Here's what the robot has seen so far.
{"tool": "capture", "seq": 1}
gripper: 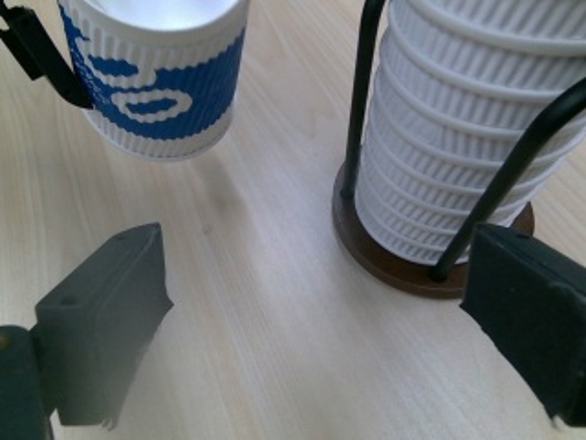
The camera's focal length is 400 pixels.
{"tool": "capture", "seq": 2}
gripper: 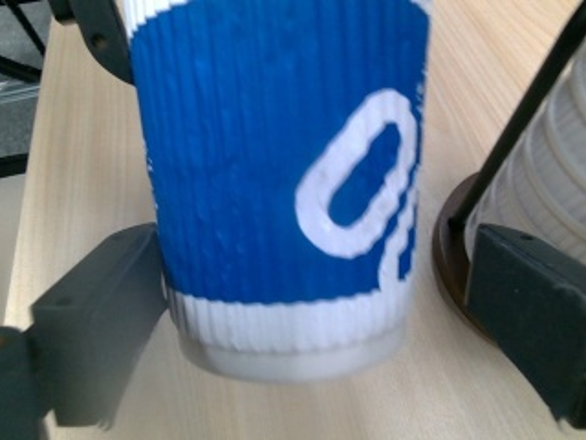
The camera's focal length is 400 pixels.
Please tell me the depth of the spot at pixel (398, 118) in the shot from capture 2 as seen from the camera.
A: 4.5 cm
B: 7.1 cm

B

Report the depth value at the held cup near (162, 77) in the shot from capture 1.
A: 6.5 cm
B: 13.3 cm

B

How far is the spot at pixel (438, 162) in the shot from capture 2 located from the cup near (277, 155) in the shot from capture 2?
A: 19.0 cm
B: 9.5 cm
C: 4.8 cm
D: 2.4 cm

A

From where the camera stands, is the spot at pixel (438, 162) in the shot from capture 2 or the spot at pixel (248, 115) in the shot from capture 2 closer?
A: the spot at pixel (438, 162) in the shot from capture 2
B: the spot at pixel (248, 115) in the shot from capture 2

B

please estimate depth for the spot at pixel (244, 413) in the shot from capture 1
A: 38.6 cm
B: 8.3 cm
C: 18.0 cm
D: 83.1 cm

C

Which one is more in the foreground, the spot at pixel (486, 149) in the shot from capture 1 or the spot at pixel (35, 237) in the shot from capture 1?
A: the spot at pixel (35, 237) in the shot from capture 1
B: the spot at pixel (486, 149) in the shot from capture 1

B

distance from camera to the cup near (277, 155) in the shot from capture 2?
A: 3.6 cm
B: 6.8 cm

B

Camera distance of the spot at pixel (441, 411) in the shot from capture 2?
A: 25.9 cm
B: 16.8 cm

B

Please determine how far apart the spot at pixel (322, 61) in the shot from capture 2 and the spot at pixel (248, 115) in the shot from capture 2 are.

1.5 cm

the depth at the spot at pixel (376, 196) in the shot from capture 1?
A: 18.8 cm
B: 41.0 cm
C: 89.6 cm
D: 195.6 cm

A

